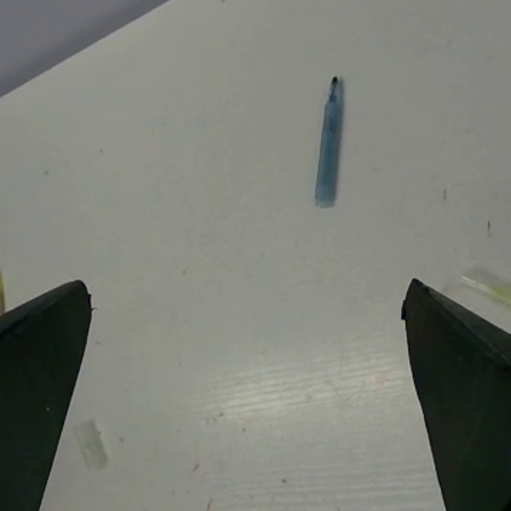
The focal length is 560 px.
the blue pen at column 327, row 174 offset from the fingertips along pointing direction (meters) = 0.21
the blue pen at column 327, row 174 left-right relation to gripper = right
